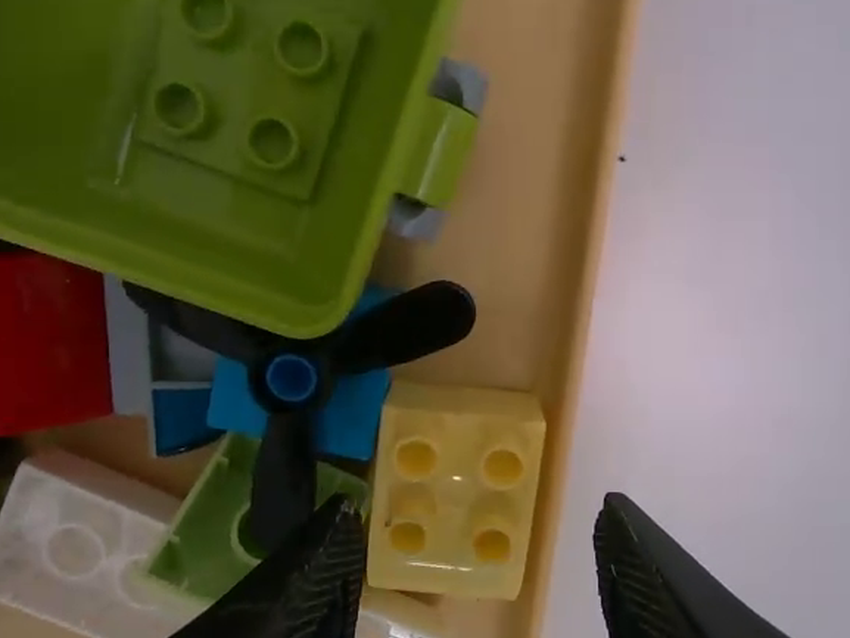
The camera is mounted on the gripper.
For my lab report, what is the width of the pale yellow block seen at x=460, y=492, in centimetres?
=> About 3.3 centimetres.
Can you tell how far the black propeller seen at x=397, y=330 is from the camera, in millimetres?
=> Around 99 millimetres.
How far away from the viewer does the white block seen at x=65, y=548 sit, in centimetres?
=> Close to 11.9 centimetres.
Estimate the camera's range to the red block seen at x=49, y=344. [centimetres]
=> The camera is 10.3 centimetres from the red block seen at x=49, y=344.
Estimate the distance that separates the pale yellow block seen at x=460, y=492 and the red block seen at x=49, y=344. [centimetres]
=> Approximately 8.1 centimetres.
